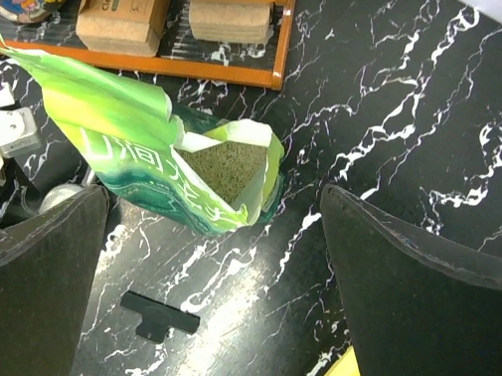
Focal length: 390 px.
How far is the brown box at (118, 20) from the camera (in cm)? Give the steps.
Actual size ~ 10.8 cm
Edges: (79, 17), (164, 25)
Size in pixels = sqrt((164 - 79)**2 + (25 - 17)**2) = 85 px
Distance = focal length * actual size / size in pixels = 390 * 10.8 / 85 = 49.6 cm
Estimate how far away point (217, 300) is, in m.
0.48
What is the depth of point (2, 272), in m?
0.08
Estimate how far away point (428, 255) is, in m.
0.08
